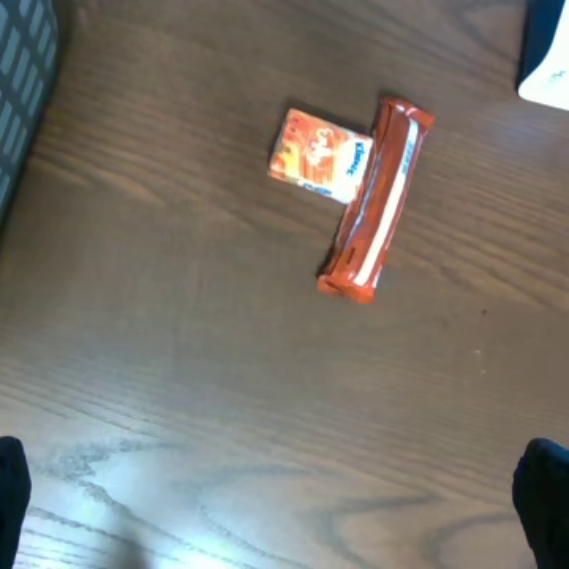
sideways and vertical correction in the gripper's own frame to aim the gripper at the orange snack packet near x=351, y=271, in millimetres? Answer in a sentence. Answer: You'd move 67 mm right and 102 mm down.
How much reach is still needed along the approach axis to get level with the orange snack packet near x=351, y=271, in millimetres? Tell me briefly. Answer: 311 mm ahead.
